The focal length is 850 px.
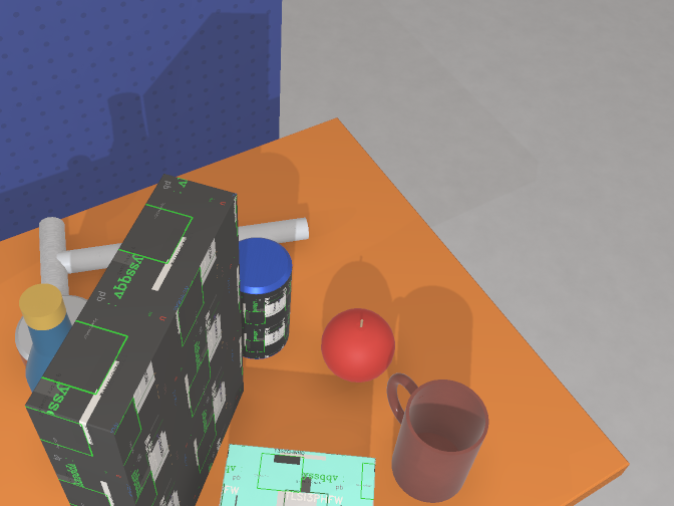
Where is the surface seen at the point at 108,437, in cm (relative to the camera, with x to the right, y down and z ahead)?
(-13.4, 10.8, 50.0)

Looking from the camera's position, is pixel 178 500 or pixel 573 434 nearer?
pixel 178 500

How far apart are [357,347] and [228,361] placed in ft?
0.440

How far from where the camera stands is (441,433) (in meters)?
0.818

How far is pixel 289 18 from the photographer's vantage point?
8.060 ft

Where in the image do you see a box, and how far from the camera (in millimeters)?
(150,358), 525 millimeters

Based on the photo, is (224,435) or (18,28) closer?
(224,435)

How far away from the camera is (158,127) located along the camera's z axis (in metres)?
1.176

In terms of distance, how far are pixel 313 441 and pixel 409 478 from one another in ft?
0.339

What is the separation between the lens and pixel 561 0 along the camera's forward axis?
8.548 feet

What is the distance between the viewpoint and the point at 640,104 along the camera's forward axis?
2.328m

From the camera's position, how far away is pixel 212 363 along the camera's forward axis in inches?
26.84

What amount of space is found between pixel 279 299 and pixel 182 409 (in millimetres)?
190

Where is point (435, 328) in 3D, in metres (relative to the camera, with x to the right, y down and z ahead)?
(0.105, 0.080, 0.903)

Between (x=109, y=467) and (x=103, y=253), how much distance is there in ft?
1.326

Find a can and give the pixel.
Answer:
(264, 296)

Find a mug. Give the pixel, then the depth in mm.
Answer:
(441, 428), 811 mm

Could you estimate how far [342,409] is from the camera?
837 mm

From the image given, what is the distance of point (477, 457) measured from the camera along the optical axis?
815 mm
